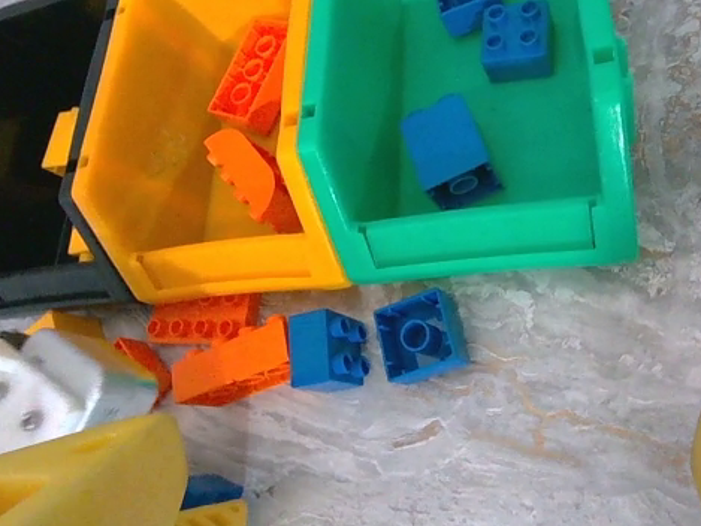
Input: The gripper needs to line up with the green bin located at 468,241; what side-to-side move does that take? Answer in inches.
Output: 0.5 in to the right.
Input: Do you know how far the fingertips are from the black bin located at 12,293? Answer in inches.
Output: 13.2 in in a straight line.
Input: Fingertips: closer than 5 in to the yellow-orange bin located at 193,265? Answer yes or no.
Output: no
Input: What distance along the pointing axis separates the jaws from the green bin located at 468,241? Answer in inches.
Output: 5.3 in forward.
